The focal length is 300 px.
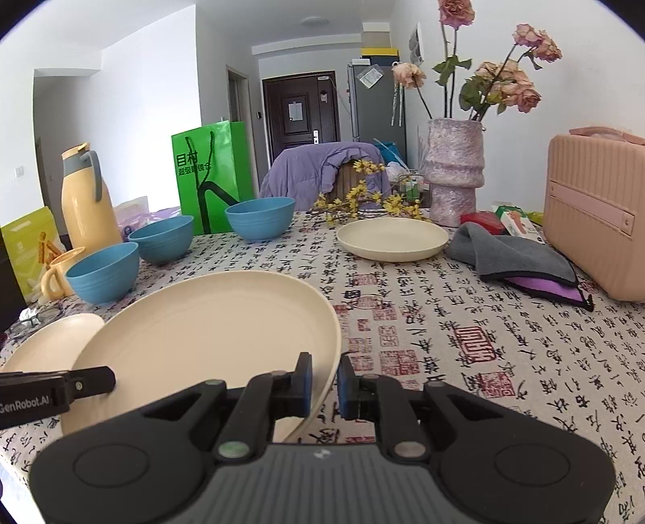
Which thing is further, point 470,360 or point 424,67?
point 424,67

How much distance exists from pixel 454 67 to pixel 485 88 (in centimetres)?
10.9

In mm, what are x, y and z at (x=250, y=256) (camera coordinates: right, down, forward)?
(-132, -64, 537)

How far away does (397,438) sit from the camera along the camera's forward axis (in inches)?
2.36

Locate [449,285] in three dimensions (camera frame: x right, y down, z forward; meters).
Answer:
(0.172, -0.008, 0.385)

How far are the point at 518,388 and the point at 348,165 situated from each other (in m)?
1.190

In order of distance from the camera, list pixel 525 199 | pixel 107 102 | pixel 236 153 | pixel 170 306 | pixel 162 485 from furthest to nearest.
pixel 107 102 > pixel 525 199 > pixel 236 153 > pixel 170 306 > pixel 162 485

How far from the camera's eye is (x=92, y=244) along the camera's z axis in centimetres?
56.3

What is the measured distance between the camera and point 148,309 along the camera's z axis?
0.686ft

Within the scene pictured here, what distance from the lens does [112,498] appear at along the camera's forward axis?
3.3 cm

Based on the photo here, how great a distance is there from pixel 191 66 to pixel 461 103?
2905 mm

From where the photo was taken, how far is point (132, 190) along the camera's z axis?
275.5cm

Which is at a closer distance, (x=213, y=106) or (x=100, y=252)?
(x=100, y=252)

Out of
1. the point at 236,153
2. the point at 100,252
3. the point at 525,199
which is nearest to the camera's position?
the point at 100,252

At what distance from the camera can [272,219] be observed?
561mm

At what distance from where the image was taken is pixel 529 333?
27.5cm

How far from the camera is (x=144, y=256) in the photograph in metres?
0.512

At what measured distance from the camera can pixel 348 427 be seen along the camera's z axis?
0.208 metres

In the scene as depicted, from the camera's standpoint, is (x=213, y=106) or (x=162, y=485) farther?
(x=213, y=106)

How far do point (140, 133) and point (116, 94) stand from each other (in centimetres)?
65.9

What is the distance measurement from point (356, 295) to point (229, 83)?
395.7 centimetres

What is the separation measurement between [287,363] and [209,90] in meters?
3.372

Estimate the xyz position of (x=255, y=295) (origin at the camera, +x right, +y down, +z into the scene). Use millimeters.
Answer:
(-51, 3, 221)
